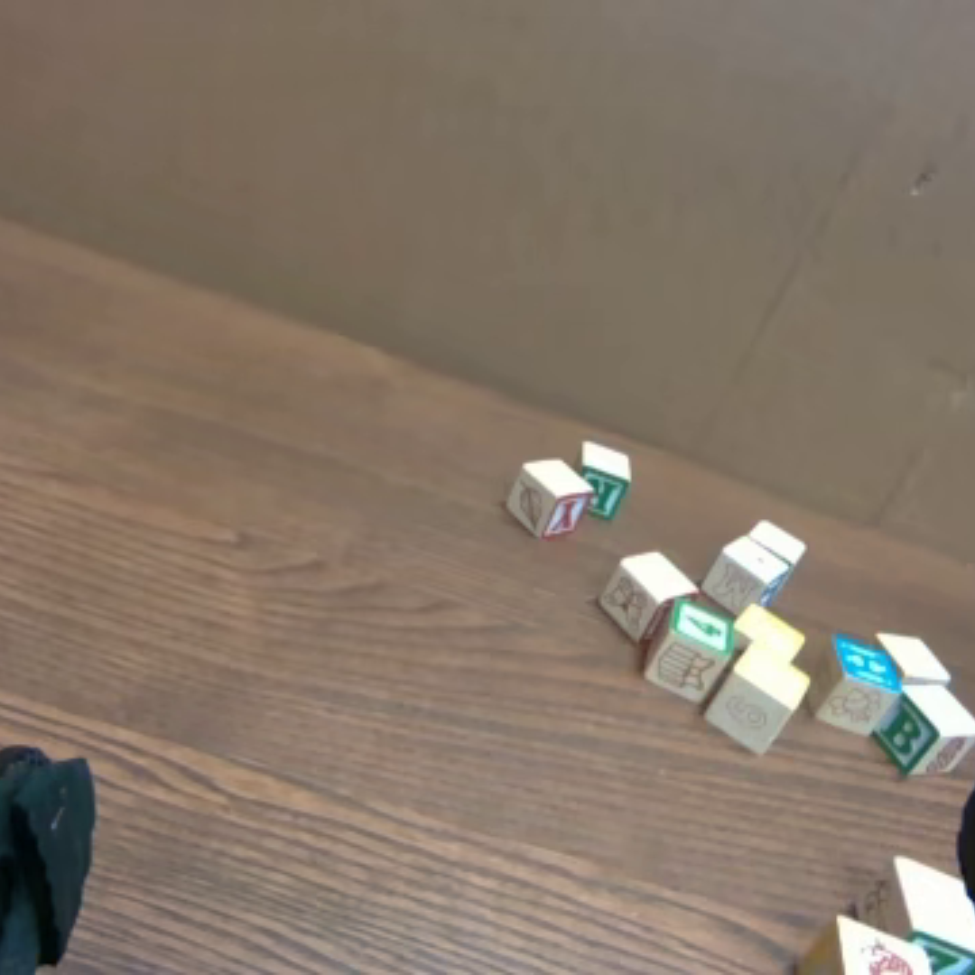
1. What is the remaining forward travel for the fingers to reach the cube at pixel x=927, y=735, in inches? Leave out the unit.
9.5
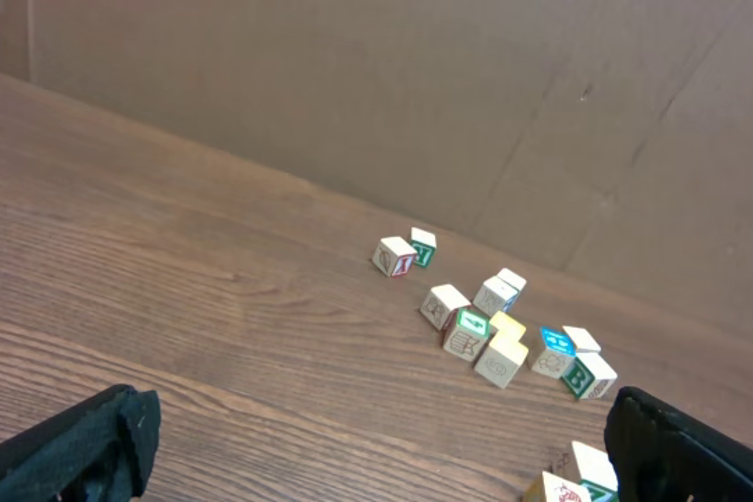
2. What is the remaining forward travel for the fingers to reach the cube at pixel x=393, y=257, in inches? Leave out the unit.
13.7
